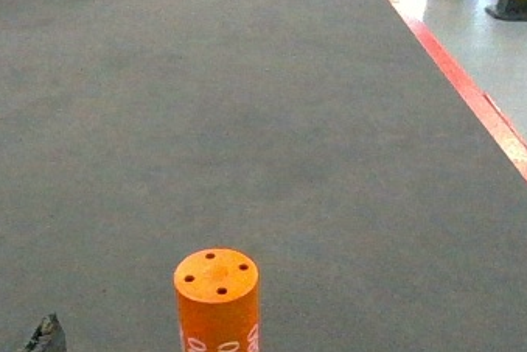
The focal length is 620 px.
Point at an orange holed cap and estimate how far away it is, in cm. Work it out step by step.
Pixel: (215, 279)
Edges: (181, 327), (258, 327)
Size in pixels = 258 - 181 = 77 px
Physical size ≈ 4.1 cm
Depth = focal length × physical size / size in pixels = 620 × 4.1 / 77 = 33.0 cm
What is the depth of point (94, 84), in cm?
78.5
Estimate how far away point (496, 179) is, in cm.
56.7
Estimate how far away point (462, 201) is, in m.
0.534
